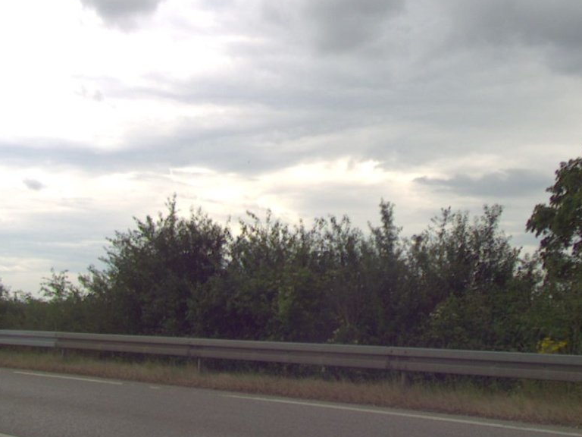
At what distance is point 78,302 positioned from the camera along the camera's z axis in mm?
18024

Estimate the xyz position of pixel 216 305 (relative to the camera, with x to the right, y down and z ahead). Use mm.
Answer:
(-1473, 1672, 14771)

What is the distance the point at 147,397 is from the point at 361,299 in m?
4.35

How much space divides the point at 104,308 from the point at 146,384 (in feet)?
16.0

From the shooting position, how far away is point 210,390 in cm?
1156

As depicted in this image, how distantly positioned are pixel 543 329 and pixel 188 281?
7908 millimetres

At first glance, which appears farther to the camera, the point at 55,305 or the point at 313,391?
the point at 55,305

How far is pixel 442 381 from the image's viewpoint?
11.8 meters

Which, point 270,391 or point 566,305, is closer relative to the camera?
point 270,391

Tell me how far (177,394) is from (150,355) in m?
2.43

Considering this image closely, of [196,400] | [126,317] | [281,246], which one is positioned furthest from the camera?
[126,317]

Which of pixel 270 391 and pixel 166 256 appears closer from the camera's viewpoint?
pixel 270 391

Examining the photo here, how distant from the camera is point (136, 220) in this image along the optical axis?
17.3 meters

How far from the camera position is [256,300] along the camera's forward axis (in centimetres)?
1448

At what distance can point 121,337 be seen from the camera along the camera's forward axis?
1645 cm

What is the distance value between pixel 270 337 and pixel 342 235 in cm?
232

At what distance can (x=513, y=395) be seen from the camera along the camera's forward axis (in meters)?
10.6

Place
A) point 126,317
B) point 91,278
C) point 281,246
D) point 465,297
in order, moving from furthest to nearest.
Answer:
1. point 91,278
2. point 126,317
3. point 281,246
4. point 465,297

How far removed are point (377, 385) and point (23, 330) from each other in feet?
36.4

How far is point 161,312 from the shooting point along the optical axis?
1591cm

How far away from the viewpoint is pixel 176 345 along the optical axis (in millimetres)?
13065

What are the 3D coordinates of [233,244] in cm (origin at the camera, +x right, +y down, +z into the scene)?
(-125, 57, 1638)

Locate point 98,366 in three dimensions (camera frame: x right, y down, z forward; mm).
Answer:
(-3760, 2820, 14453)
